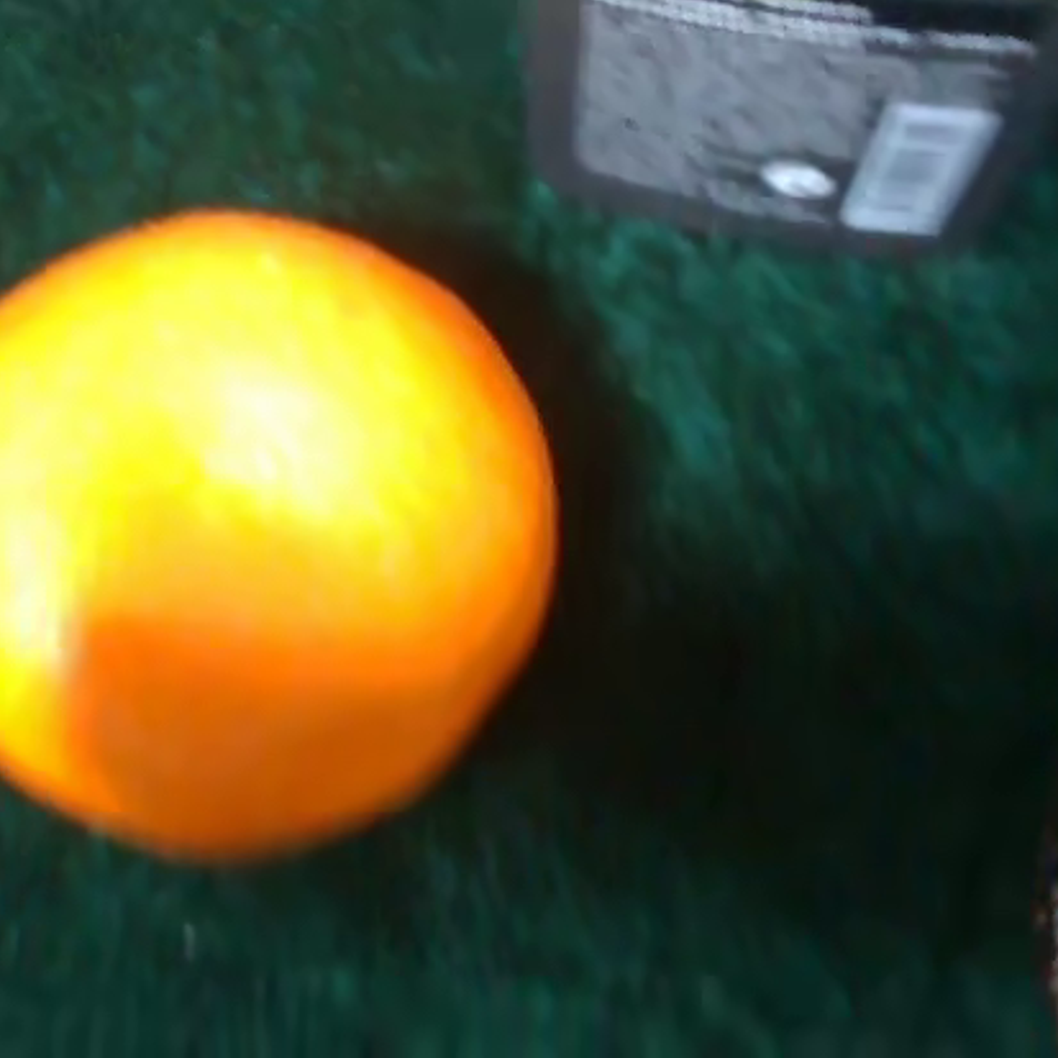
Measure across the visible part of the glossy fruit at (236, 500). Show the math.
Actual span ≈ 7.1 cm
Edge pixels: (93, 823), (352, 240)
Span in pixels = √((352 - 93)² + (823 - 240)²) = 638 px
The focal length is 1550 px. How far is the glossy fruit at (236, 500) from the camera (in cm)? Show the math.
Distance = focal length · actual span / span in pixels = 1550 · 7.1 / 638 = 17.2 cm
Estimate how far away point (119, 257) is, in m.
0.174
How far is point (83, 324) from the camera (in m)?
0.168
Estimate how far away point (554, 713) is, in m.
0.207
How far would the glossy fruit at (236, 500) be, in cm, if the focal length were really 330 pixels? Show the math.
Distance = focal length · actual span / span in pixels = 330 · 7.1 / 638 = 3.7 cm
